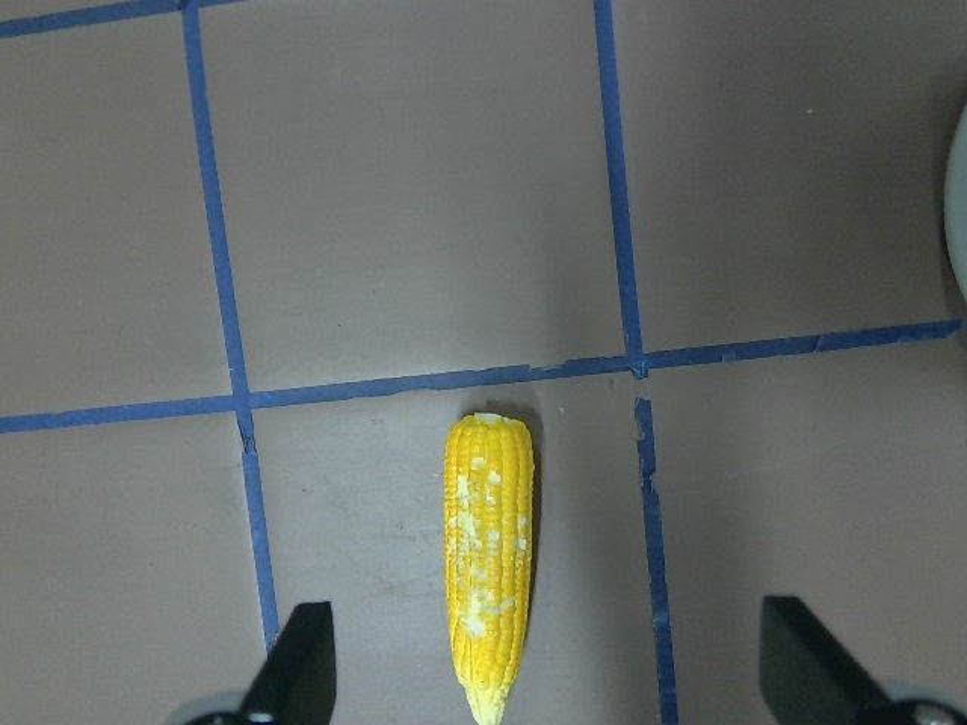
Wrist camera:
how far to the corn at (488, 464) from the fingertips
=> approx 212 mm
